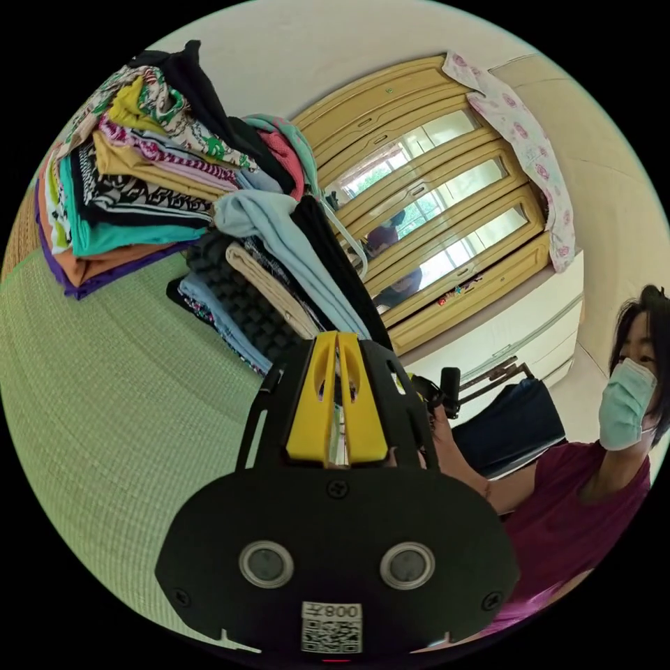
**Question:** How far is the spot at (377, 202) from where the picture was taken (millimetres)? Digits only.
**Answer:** 1124

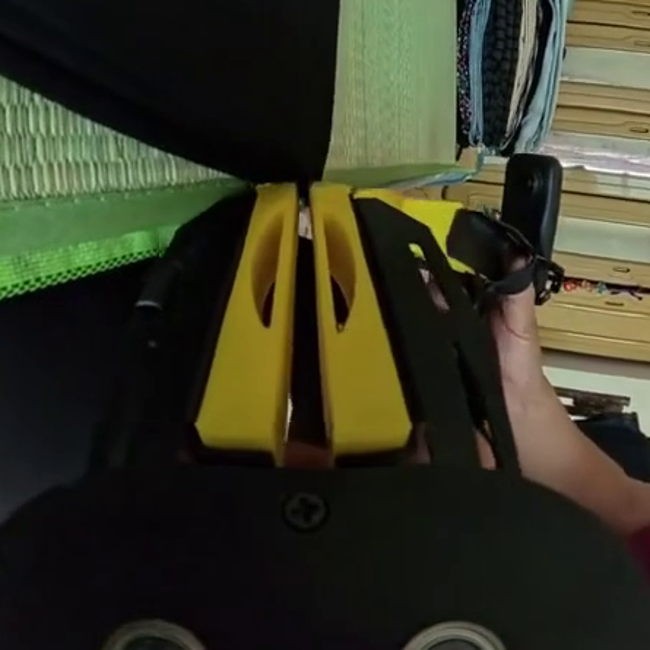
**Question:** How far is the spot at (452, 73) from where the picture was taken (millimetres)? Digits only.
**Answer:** 771

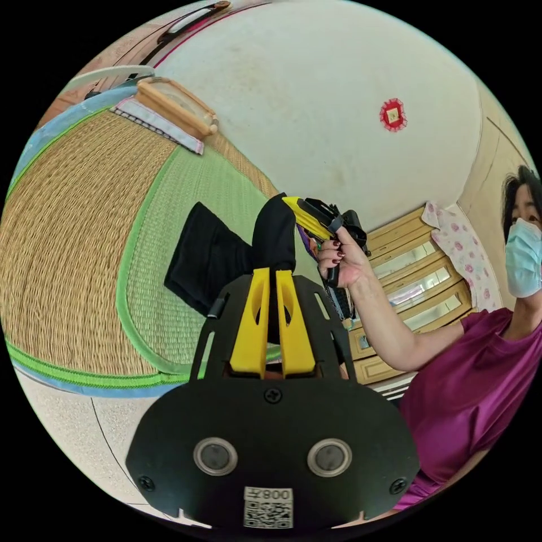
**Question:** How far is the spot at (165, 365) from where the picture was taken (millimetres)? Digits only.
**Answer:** 165

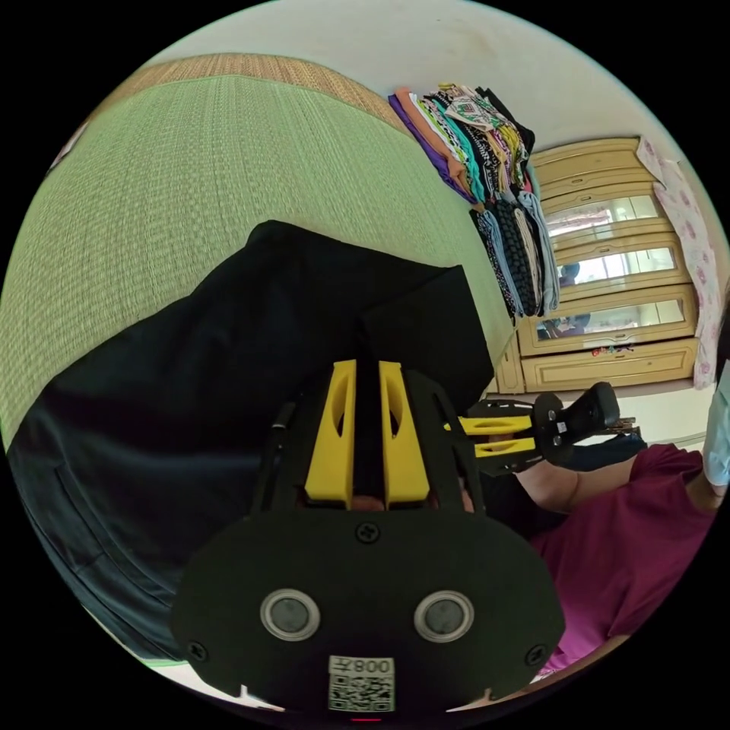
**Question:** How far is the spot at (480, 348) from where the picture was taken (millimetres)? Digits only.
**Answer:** 416

